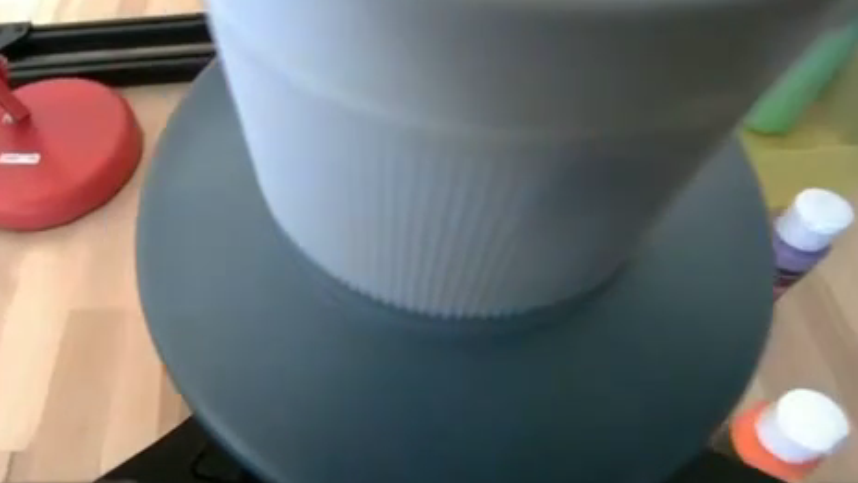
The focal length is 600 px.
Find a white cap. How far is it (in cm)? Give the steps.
Position in the image: (818, 215)
Opposite edges: (793, 199), (833, 240)
Apparent span = √((833 - 793)² + (240 - 199)²) = 57 px
Physical span ≈ 2.8 cm
Depth = focal length × physical span / apparent span = 600 × 2.8 / 57 = 29.5 cm
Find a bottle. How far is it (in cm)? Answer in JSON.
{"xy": [790, 432], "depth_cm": 25.1}
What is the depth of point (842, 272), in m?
0.40
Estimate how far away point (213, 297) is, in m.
0.07
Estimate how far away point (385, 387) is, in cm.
6.3
